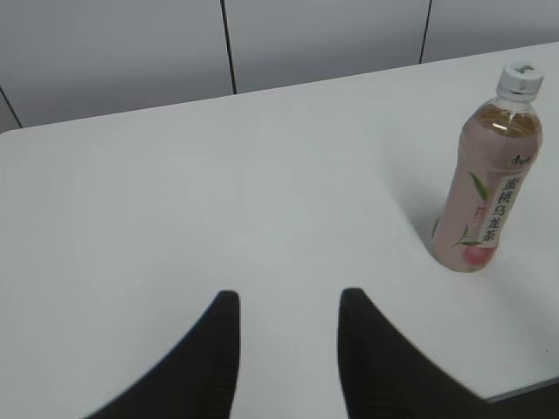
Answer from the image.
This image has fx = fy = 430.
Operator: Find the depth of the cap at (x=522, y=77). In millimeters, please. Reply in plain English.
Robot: From where the picture was taken, the cap at (x=522, y=77) is about 270 mm away.
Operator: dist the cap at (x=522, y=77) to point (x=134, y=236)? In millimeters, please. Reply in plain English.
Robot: From the cap at (x=522, y=77) to point (x=134, y=236) it is 342 mm.
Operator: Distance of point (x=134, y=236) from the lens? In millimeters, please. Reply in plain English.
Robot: Relative to the camera, point (x=134, y=236) sits at a depth of 411 mm.
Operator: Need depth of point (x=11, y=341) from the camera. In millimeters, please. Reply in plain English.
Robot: Point (x=11, y=341) lies at roughly 338 mm from the camera.
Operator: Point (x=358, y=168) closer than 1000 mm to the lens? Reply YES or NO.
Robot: YES
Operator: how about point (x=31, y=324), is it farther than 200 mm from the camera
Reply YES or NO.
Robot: YES
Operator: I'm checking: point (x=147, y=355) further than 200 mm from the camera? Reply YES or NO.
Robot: YES
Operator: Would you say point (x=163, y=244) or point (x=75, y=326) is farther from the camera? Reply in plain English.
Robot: From the camera's viewpoint, the farther of point (x=163, y=244) and point (x=75, y=326) is point (x=163, y=244).
